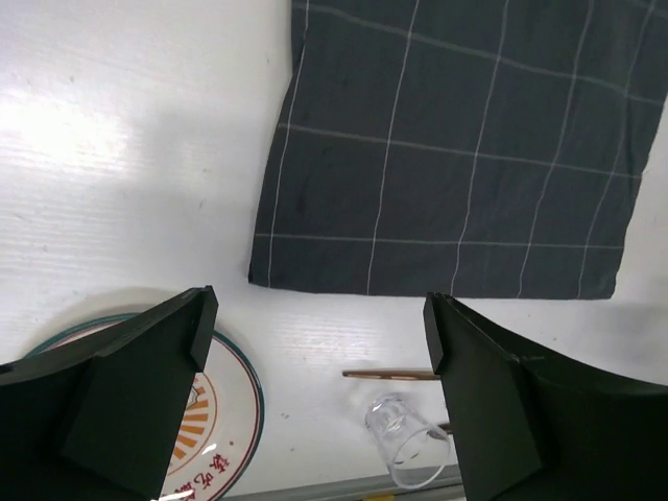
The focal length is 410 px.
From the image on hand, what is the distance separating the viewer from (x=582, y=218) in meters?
0.472

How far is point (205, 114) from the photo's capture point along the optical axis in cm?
29.7

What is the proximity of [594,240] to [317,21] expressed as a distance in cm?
40.7

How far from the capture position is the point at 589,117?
43.3 centimetres

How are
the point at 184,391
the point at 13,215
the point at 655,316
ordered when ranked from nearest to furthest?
the point at 184,391, the point at 13,215, the point at 655,316

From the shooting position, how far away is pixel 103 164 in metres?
0.280

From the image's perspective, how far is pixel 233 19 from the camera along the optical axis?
289 millimetres

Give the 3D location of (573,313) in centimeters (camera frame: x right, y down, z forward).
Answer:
(30.2, 7.5, 51.4)

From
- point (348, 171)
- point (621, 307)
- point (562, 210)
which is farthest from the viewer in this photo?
point (621, 307)

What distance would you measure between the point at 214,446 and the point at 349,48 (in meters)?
0.353

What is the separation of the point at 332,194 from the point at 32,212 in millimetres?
215

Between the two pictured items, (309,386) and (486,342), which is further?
(309,386)

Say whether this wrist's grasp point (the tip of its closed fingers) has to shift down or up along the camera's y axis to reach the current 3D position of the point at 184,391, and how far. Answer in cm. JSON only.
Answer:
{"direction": "down", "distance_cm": 2.7}

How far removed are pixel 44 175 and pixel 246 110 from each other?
14.4 centimetres

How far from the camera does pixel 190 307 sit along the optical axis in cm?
13.4

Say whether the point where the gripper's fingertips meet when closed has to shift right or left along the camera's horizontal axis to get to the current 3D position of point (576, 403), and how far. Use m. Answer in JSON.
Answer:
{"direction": "right", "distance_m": 0.042}

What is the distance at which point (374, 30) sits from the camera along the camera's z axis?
1.060 ft

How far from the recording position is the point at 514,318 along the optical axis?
473mm

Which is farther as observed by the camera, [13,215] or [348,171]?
[348,171]

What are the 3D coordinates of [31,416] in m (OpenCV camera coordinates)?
(-0.049, 0.026, 0.065)

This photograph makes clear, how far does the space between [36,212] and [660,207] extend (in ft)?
2.229

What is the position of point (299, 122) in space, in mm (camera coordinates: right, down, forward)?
(-27, -101, 313)

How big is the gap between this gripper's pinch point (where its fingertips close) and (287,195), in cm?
19.3

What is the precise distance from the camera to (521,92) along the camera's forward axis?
392 millimetres

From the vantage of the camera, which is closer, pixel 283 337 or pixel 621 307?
pixel 283 337

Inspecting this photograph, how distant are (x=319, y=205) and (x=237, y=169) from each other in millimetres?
73

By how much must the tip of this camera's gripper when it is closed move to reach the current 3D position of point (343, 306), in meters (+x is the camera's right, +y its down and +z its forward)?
(0.015, 0.032, 0.232)
